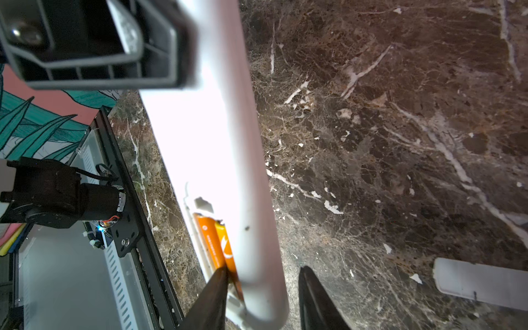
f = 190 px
1. How far is the orange battery at [217, 256] laterally from where the fingertips are?
0.019 meters to the left, approximately.
2. Which vertical way does the arm shift, in its camera's picture, to aim straight at the orange battery at [217, 256]?
Move up in the image.
